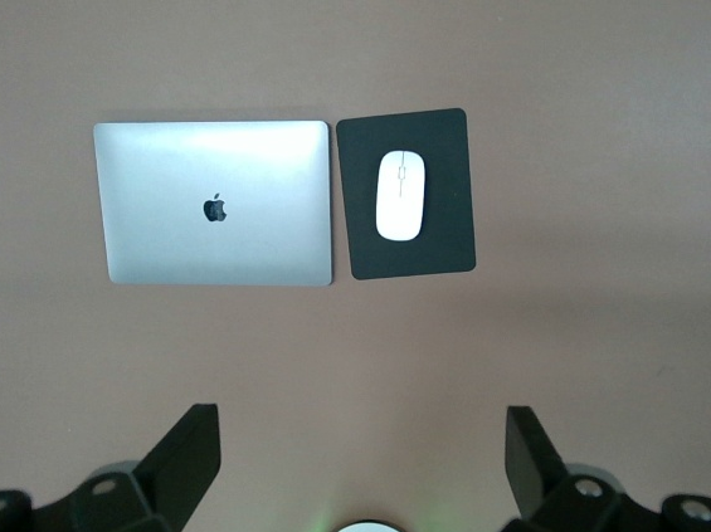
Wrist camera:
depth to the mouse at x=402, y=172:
608 millimetres
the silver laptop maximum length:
304 millimetres
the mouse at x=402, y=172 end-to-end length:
114 millimetres
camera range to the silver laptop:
631 millimetres
